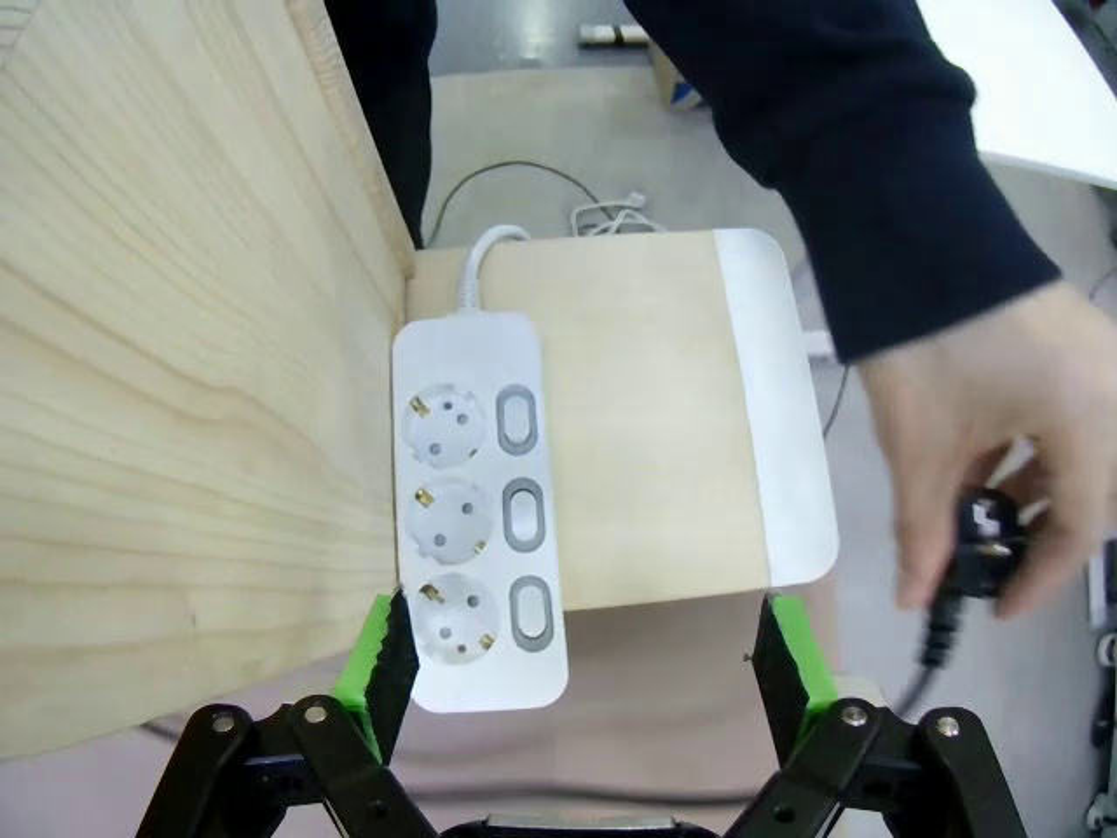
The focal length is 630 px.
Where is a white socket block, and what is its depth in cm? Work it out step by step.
Location: (475, 496)
Edge pixels: (457, 314), (491, 709)
Size in the image = sqrt((491 - 457)**2 + (709 - 314)**2) = 396 px
True size ~ 17.6 cm
Depth = focal length * true size / size in the image = 630 * 17.6 / 396 = 28.0 cm
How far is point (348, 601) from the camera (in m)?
0.192
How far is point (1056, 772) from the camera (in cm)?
113.2
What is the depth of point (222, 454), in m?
0.118
